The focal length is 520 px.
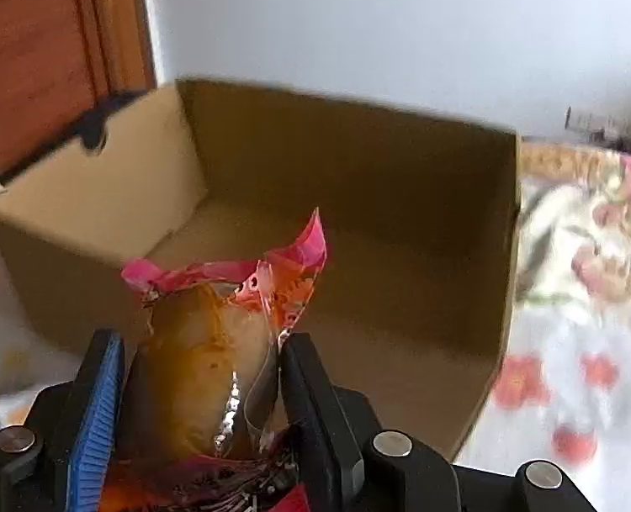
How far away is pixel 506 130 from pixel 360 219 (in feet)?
0.50

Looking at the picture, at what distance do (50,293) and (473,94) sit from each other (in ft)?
6.05

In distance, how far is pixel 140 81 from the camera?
6.735ft

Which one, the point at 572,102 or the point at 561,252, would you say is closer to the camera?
the point at 561,252

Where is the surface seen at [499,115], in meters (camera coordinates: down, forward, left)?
(-0.512, 1.860, -0.725)

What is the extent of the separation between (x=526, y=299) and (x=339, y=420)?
2.473ft

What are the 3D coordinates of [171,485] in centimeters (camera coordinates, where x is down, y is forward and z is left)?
(4.8, 9.6, 2.7)

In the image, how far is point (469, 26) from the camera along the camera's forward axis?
1691 millimetres

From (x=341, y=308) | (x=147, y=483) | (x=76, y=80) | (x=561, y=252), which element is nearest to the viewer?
(x=147, y=483)

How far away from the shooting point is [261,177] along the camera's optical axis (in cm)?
46.9

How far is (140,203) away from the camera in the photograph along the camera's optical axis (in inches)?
16.25

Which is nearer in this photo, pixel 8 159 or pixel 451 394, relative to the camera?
pixel 451 394

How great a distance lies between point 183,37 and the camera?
2.07 metres

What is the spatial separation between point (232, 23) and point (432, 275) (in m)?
1.87

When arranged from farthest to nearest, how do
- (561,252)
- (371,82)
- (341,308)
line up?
(371,82)
(561,252)
(341,308)

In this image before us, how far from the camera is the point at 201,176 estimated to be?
19.21 inches

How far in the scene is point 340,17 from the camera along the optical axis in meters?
1.82

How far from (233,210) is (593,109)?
5.721 ft

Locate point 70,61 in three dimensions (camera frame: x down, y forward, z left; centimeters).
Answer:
(-43.3, 100.2, 53.5)

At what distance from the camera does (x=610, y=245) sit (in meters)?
0.89

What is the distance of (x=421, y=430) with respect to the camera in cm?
23.5

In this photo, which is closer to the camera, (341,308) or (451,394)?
(451,394)

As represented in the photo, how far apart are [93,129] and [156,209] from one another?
0.328 ft
